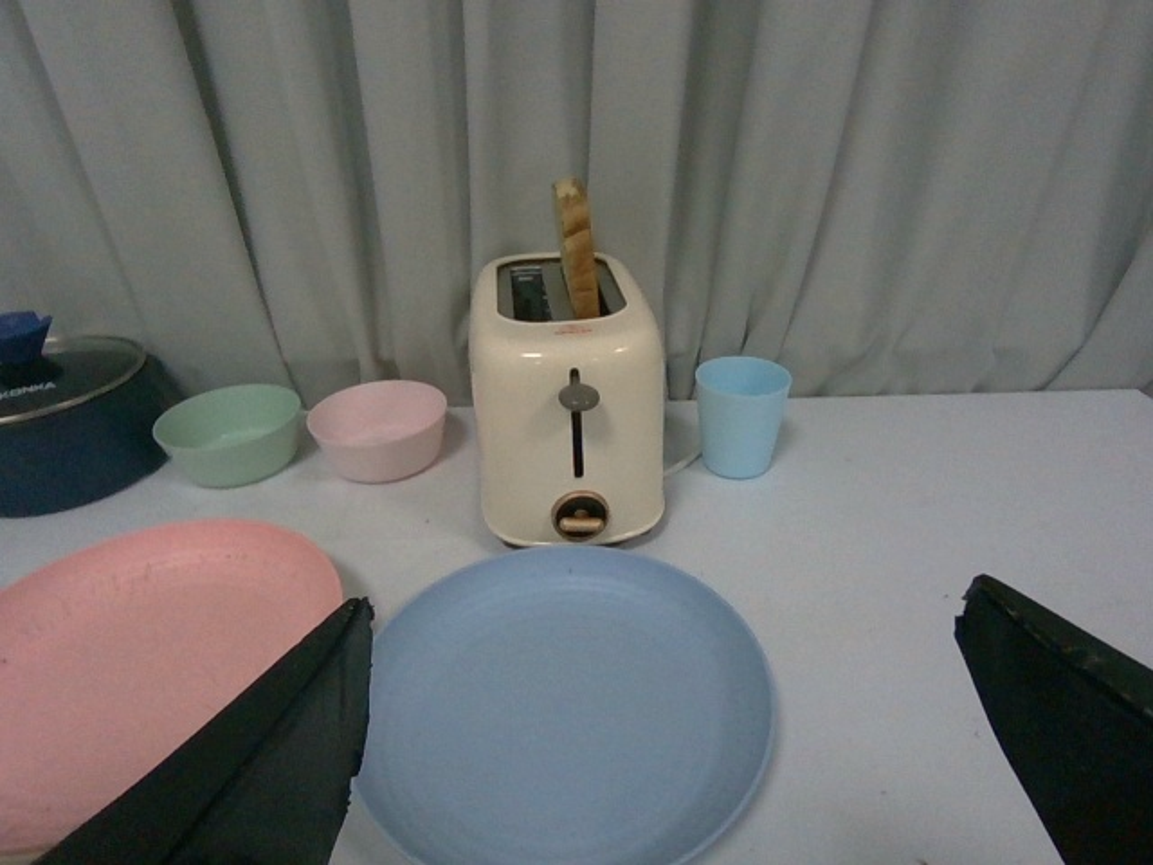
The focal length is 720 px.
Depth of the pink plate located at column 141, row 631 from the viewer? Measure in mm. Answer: 463mm
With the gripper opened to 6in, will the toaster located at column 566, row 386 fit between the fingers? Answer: yes
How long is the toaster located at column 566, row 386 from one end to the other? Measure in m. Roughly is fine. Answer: 0.19m
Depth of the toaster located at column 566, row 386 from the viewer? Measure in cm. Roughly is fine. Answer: 45cm
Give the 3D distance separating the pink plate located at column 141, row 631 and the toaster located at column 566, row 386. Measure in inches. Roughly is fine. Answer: 13in
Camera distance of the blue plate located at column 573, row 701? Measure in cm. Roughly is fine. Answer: 40cm
